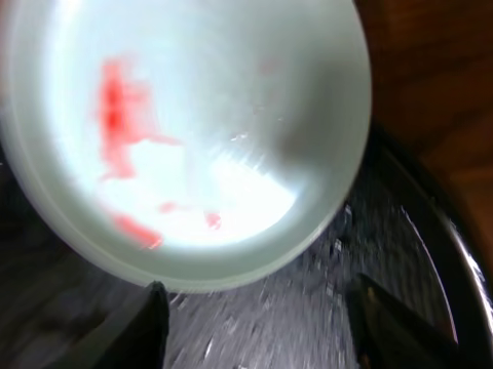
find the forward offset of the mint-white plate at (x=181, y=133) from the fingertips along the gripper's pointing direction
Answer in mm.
105 millimeters

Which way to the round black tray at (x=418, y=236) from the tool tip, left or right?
right

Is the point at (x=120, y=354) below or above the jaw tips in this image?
below

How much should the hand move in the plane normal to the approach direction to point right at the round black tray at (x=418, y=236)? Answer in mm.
right by 84 millimeters and down by 22 millimeters

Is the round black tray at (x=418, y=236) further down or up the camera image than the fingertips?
up

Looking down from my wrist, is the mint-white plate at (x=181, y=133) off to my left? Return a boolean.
true

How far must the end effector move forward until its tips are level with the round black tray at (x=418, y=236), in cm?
6.8 centimeters

